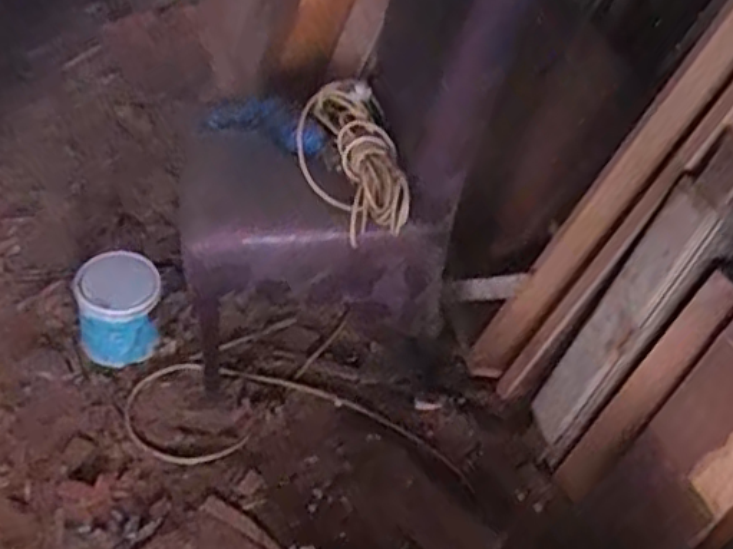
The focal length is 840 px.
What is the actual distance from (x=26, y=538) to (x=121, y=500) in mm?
188

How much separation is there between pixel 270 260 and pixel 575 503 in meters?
0.80

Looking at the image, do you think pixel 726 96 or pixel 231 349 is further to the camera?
pixel 231 349

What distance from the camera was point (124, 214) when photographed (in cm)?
239.4

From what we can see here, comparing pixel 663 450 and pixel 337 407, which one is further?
pixel 337 407

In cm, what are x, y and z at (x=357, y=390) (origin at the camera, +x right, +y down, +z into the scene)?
(-2.0, 27.4, 198.6)

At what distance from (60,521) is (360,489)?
1.960 feet

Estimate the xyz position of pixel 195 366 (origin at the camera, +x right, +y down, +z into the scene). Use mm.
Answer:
(-395, 213, 1955)

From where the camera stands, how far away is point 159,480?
1719 millimetres

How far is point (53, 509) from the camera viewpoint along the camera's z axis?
5.537 feet

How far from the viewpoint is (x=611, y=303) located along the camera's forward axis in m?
1.65

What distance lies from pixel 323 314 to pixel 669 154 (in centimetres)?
85.0

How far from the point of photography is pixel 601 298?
167.6 centimetres

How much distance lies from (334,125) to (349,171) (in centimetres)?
14.3

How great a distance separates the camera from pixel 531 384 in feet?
6.26

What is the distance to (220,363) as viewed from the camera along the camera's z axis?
1.97 m

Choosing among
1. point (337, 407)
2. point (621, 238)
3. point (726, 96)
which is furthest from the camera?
point (337, 407)

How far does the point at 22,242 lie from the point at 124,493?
35.36 inches

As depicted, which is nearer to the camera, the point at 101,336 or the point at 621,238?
the point at 621,238

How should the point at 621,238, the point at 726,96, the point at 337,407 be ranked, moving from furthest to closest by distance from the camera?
the point at 337,407
the point at 621,238
the point at 726,96

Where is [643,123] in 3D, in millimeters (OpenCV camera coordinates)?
(531, -289, 1617)

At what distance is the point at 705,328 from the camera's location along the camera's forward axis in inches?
58.74

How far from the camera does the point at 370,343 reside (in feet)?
6.49
